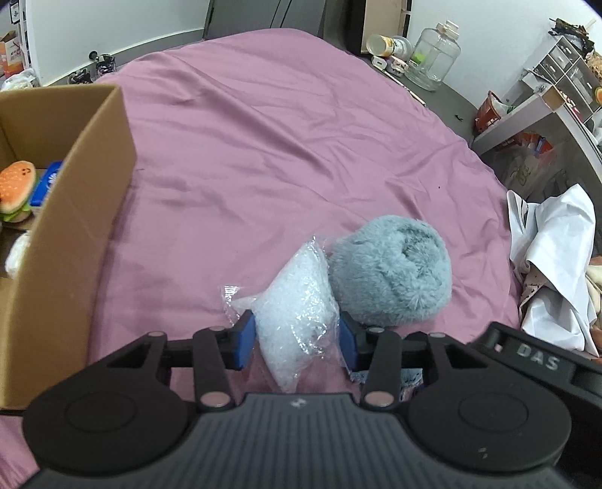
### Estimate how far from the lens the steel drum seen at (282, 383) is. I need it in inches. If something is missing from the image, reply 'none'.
none

### Range to the spot at (283, 70) (inches)?
The spot at (283, 70) sits about 13.3 inches away.

### Tell me the distance from the camera to the fuzzy grey-blue ball seen at (391, 271). I need it in inches. If something is missing from the image, reply 'none'.
The fuzzy grey-blue ball seen at (391, 271) sits about 6.3 inches away.

### Distance of the spot at (380, 367) from the lens (inches)?
2.9 inches.

